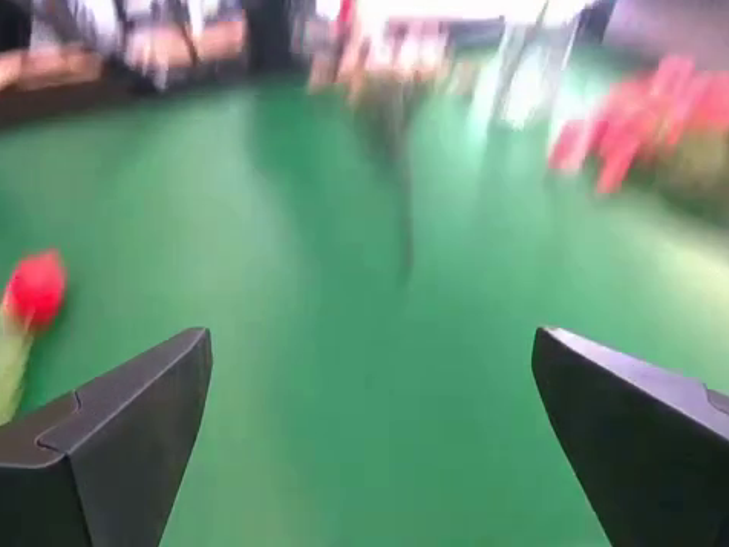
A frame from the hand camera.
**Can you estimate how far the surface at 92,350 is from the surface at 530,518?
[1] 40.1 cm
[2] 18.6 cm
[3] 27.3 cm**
3

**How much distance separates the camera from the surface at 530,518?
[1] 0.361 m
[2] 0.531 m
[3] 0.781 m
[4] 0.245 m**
4

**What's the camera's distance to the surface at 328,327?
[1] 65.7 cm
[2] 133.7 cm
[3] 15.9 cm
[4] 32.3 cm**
4

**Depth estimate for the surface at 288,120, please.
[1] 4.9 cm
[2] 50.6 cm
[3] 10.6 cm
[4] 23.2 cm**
2

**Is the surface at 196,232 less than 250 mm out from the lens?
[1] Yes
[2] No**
2

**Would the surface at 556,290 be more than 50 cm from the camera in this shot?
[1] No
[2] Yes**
1

